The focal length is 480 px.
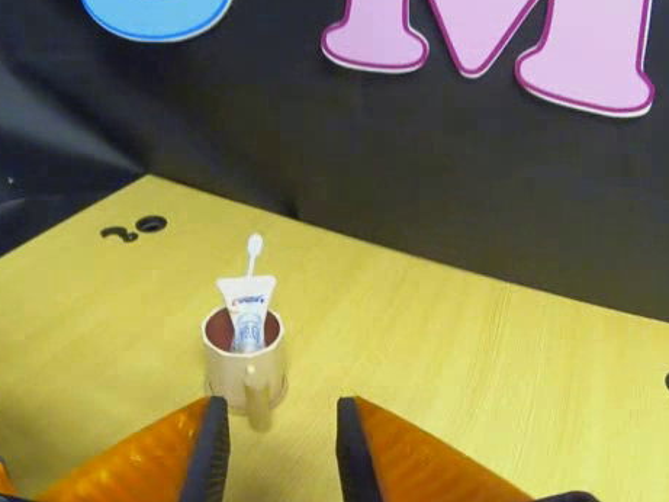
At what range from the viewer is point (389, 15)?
41.8 centimetres

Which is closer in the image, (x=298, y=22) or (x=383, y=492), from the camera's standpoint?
(x=383, y=492)

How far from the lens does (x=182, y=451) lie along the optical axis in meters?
0.111

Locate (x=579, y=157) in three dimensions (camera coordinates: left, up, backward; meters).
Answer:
(-0.268, 0.105, -0.446)

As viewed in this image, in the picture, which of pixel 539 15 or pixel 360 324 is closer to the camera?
pixel 539 15

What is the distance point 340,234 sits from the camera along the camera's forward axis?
720 millimetres

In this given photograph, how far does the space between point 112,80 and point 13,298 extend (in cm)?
41.7

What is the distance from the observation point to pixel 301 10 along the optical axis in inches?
17.68

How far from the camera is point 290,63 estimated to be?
1.669 ft

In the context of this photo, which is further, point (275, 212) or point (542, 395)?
point (275, 212)

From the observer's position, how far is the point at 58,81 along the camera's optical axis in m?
0.684

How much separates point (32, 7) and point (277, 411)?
80.3 centimetres

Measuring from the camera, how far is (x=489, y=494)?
0.298ft

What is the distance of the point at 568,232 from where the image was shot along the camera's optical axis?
0.524 meters

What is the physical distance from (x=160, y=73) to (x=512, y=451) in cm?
70.6

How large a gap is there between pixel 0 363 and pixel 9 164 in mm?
589

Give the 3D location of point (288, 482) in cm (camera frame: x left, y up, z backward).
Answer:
(3.6, -24.3, -38.0)
